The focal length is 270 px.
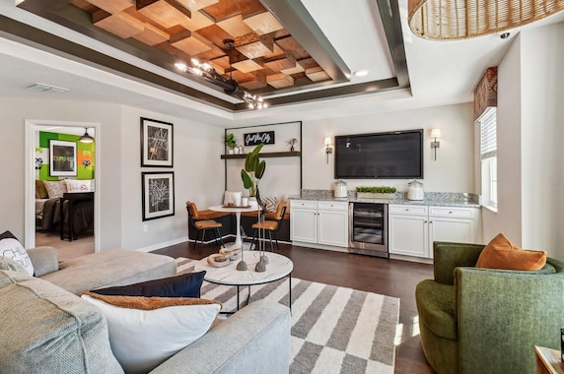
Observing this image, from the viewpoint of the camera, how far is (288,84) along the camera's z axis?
4130 millimetres

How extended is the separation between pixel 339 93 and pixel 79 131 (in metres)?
7.41

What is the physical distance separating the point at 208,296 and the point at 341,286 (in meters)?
1.52

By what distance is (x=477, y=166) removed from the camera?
4138 millimetres

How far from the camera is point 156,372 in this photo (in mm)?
879

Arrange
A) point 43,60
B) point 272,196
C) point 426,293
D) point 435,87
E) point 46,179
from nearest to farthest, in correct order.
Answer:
point 426,293 < point 43,60 < point 435,87 < point 272,196 < point 46,179

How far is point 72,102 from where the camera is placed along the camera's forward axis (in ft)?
12.7

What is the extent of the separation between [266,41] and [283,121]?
9.53ft

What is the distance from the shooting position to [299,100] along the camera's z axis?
4.75 metres

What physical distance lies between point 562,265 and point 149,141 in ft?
16.8

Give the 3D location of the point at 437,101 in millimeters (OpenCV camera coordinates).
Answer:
(2361, -1311, 4284)

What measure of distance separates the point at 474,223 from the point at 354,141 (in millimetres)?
2240

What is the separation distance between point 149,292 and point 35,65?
9.40ft

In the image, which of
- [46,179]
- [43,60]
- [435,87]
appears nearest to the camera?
[43,60]

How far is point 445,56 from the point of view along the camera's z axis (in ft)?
8.77

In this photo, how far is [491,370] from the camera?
1644mm

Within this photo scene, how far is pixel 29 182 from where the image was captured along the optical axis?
148 inches

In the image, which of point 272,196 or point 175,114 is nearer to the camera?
point 175,114

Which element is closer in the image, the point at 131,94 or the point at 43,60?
the point at 43,60

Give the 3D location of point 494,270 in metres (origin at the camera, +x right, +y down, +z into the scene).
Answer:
(1.23, 0.48, 1.67)

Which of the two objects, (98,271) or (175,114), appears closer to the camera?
(98,271)

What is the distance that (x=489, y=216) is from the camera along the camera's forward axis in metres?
3.44

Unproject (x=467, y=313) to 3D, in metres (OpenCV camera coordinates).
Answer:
(1.07, 0.73, 1.65)
